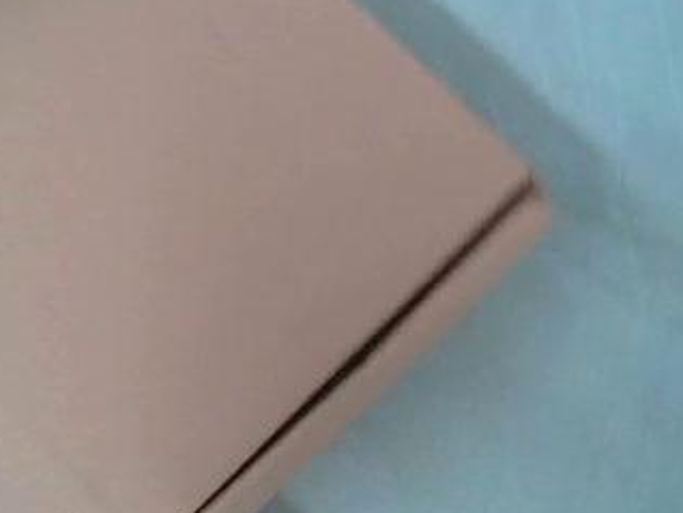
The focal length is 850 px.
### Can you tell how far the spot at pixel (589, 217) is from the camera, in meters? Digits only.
0.204

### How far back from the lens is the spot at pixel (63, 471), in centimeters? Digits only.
14.9

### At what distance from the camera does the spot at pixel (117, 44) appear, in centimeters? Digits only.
16.1

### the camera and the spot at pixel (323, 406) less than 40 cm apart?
yes

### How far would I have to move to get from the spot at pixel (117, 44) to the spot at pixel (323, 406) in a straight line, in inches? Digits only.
3.1

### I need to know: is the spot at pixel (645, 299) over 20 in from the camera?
no

